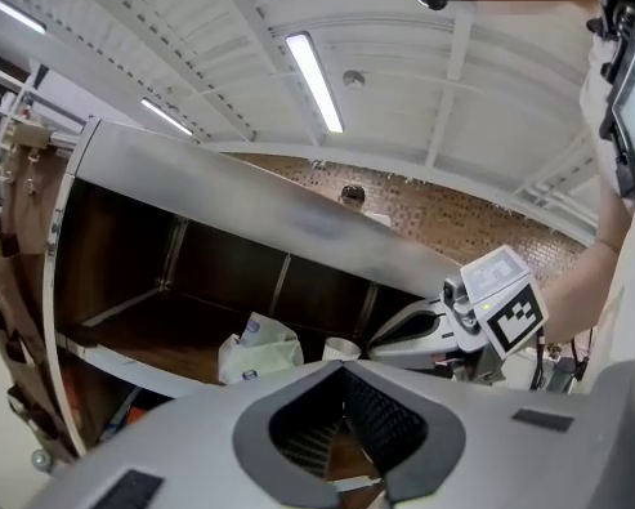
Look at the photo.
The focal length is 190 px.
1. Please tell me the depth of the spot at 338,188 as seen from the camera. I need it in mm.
2486 millimetres
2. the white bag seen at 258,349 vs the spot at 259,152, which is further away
the spot at 259,152
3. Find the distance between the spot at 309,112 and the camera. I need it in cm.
219.0 centimetres
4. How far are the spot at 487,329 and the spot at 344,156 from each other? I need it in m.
2.766 metres
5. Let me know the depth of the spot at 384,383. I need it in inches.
2.9 inches
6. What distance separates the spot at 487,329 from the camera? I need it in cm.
12.0 centimetres
